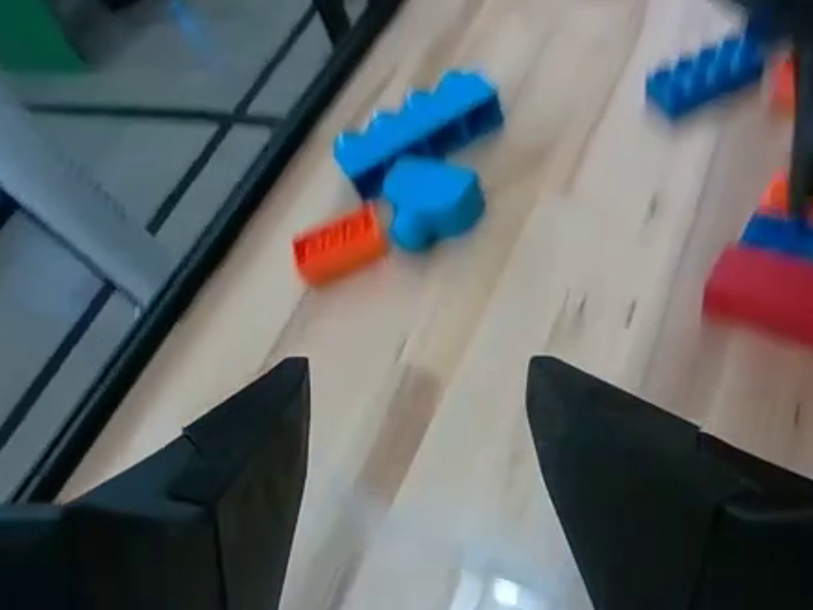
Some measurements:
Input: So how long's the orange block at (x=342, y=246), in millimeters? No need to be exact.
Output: 65
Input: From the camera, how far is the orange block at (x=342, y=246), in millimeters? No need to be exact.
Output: 420
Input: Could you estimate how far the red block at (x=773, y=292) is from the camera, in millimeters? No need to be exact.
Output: 283
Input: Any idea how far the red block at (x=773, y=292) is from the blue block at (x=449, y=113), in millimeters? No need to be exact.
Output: 243
